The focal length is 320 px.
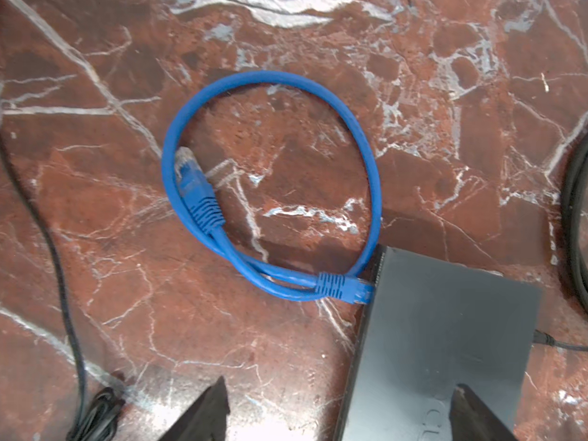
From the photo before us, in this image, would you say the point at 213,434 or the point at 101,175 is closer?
the point at 213,434

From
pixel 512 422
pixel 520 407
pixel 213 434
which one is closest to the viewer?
pixel 213 434

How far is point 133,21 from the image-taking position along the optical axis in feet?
0.596

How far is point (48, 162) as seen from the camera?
7.13 inches

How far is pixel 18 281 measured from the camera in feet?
0.596

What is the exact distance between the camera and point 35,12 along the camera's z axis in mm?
179

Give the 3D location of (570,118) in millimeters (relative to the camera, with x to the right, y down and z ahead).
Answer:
(190, -66, 194)

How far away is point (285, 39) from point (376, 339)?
0.165 meters

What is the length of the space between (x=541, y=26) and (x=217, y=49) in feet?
0.685

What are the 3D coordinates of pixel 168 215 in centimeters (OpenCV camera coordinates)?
(-6.7, -0.3, 18.5)

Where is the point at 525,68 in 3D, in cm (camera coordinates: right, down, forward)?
(15.3, -9.4, 19.2)

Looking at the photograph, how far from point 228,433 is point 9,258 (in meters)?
0.142

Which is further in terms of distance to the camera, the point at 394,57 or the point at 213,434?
the point at 394,57

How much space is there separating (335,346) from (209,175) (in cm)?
11.9

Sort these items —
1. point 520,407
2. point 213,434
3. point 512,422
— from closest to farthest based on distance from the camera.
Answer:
point 213,434 → point 512,422 → point 520,407

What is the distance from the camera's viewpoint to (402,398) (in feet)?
0.552

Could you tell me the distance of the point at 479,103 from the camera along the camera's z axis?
19.1 cm

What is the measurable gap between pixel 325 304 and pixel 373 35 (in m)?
0.154

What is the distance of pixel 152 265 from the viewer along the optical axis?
18.5 cm

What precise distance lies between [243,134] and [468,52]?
14.9cm

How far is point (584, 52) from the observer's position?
19.4cm

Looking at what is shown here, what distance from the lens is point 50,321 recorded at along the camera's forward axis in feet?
0.600
